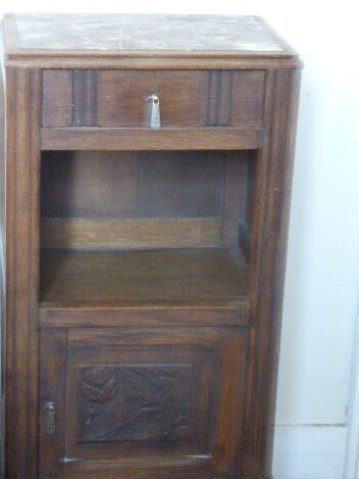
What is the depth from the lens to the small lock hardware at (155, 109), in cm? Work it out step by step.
Opposite edges: (154, 93), (155, 129)
True size across the line of sight ≈ 4.9 cm
Apparent size = √((155 - 154)² + (129 - 93)²) = 36 px
Focal length ≈ 1600 px
Distance = focal length · true size / apparent size = 1600 · 4.9 / 36 = 217.8 cm
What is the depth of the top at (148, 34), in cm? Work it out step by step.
Opposite edges: (2, 34), (279, 35)
True size across the line of sight ≈ 39.8 cm
Apparent size = √((279 - 2)² + (35 - 34)²) = 277 px
Distance = focal length · true size / apparent size = 1600 · 39.8 / 277 = 229.9 cm
